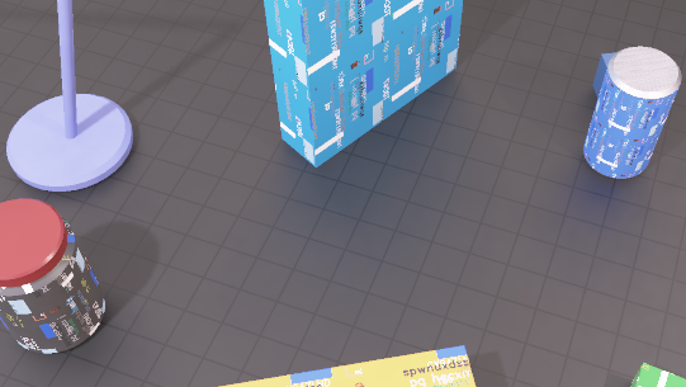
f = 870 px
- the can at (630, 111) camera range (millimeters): 785
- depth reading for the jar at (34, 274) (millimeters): 677
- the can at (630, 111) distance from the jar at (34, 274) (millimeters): 526
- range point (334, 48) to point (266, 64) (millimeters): 207
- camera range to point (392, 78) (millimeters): 882
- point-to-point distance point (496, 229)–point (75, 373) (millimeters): 403
